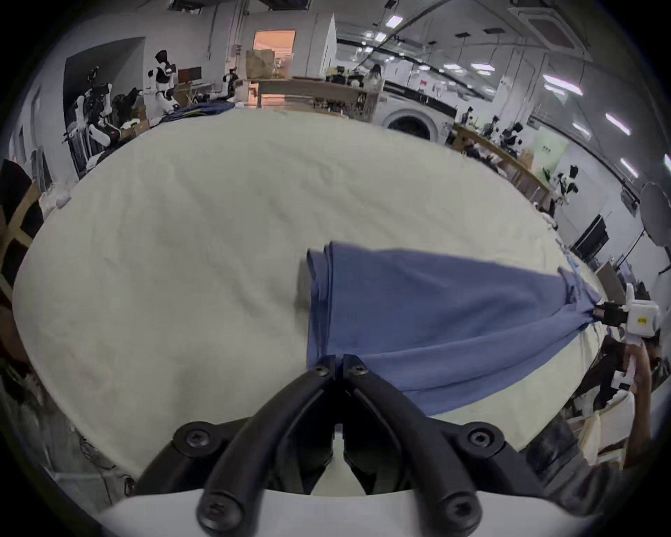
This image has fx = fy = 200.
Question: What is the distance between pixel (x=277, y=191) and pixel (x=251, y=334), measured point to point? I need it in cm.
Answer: 18.0 cm.

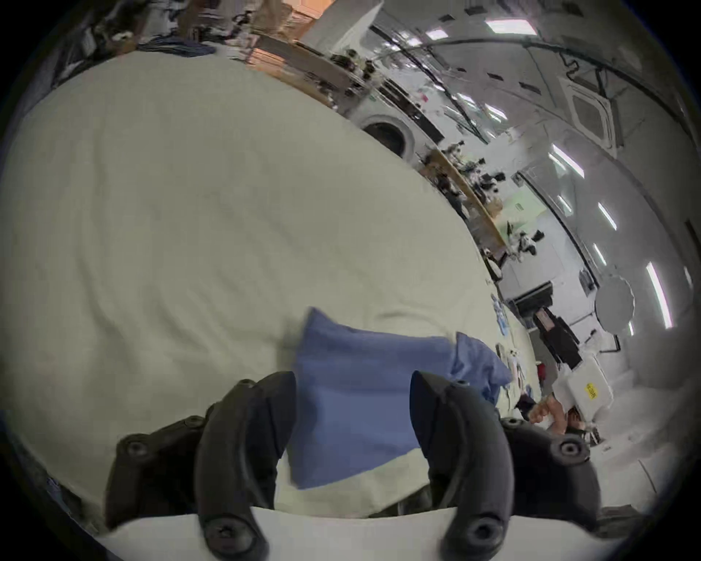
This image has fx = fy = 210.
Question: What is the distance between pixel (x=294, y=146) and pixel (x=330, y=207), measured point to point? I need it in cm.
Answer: 15.8 cm.

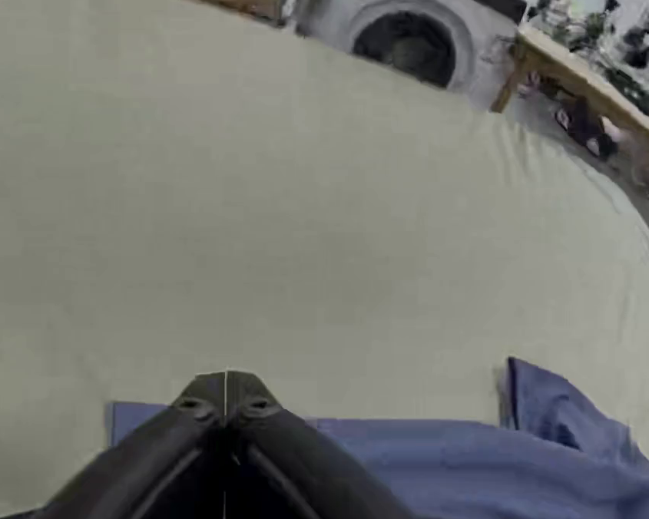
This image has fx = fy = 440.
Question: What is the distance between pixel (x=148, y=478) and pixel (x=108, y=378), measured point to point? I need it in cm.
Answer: 17.6 cm.

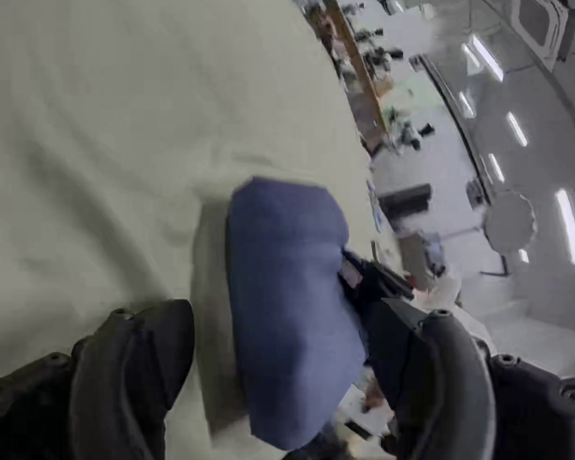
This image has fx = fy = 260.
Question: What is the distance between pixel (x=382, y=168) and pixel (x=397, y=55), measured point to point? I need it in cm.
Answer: 225.2 cm.

